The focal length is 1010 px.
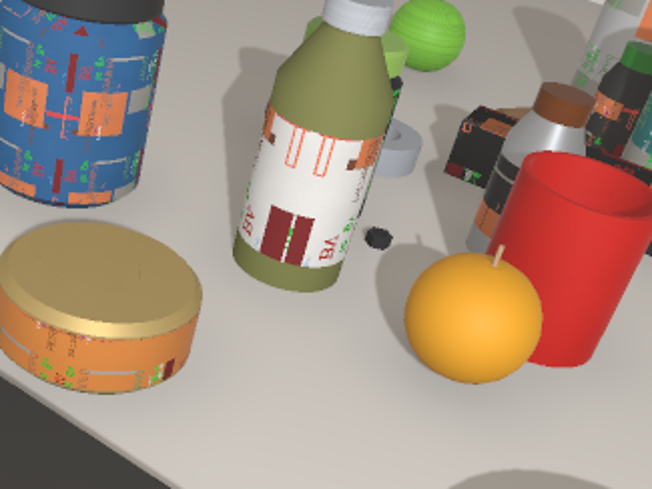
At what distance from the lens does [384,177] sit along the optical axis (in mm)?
659

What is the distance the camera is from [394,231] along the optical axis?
0.594 meters

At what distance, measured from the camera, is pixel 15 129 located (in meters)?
0.494

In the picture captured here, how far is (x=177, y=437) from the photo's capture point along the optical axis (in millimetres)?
385

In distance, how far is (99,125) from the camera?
19.48 inches
